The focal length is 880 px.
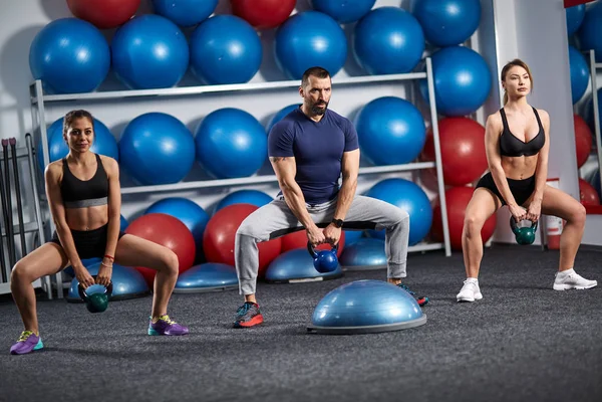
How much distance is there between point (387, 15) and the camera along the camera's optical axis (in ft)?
24.5

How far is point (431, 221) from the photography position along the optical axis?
7.75 m

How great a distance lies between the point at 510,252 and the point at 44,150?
3.90 m

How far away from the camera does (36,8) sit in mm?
7219

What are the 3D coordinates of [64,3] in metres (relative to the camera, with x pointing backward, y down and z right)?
(-7.28, -1.63, -1.95)

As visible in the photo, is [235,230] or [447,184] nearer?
[235,230]

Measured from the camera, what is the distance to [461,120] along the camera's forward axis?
7.82m

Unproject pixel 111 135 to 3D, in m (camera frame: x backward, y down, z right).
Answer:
(-6.86, -0.51, -1.47)

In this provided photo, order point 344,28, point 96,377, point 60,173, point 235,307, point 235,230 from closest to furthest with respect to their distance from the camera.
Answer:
point 96,377
point 60,173
point 235,307
point 235,230
point 344,28

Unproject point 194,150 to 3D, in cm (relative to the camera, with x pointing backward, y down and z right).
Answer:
(-700, -40, -85)

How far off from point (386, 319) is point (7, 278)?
3.73m

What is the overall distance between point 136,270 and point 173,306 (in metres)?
0.92

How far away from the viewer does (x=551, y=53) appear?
759cm

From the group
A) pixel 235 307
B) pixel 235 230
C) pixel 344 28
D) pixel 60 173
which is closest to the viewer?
pixel 60 173

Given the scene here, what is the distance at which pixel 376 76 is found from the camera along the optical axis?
24.9 ft

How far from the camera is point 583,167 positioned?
730cm

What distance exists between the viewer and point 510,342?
3.65 meters

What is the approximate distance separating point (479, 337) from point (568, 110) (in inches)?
163

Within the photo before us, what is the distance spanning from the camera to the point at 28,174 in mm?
7129

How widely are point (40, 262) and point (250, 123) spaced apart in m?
3.08

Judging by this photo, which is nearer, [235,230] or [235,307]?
[235,307]

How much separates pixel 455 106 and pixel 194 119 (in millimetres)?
2281
